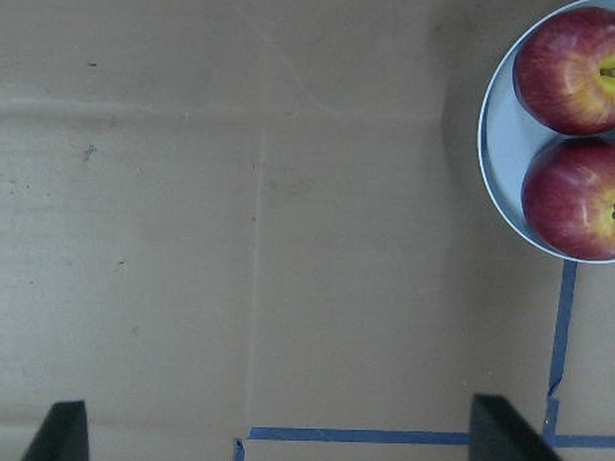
How far would my fingertips travel in a straight line to get to the plate seen at (512, 135)?

34.4 centimetres

Fingertips to the apple seen at (587, 64): how far?

31.5 centimetres

